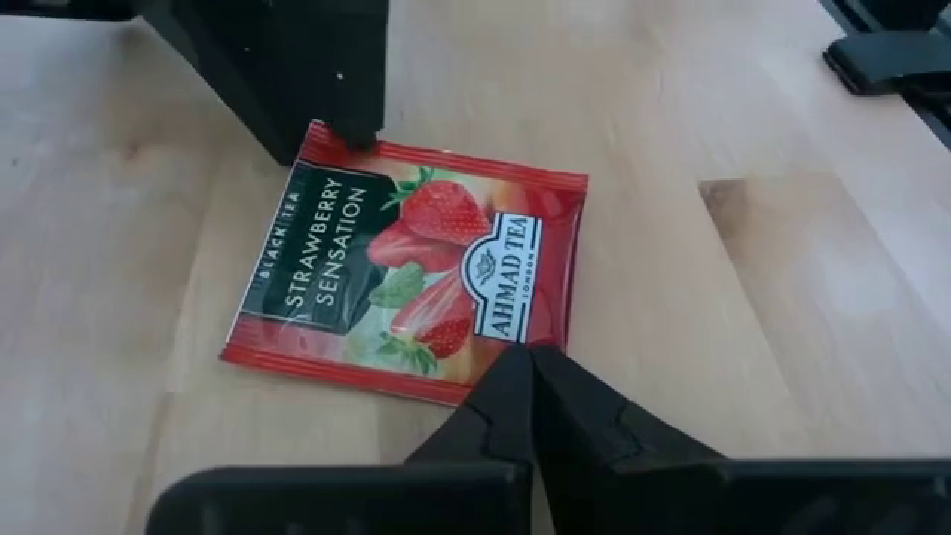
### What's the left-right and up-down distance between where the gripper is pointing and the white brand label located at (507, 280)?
Left 0.4 centimeters / up 1.5 centimeters

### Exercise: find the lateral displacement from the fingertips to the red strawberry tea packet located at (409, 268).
Left 2.7 centimeters

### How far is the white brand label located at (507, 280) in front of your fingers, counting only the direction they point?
0.9 centimeters

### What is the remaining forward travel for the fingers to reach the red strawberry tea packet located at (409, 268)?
1.0 centimeters

